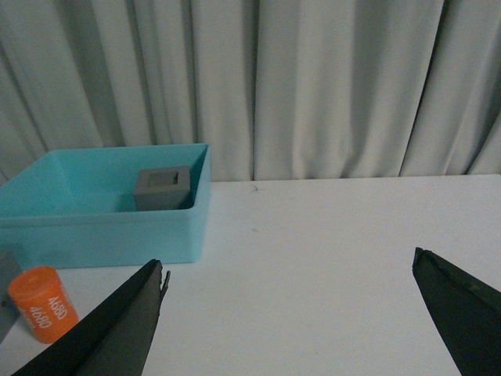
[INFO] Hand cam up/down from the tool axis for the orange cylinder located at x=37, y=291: down
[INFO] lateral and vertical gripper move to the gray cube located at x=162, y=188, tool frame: left 0.152 m, down 0.178 m
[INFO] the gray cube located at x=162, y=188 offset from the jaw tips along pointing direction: 0.362 m
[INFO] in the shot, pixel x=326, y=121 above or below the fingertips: above
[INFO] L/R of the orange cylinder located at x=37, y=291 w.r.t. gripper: left
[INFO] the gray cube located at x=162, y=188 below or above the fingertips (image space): above
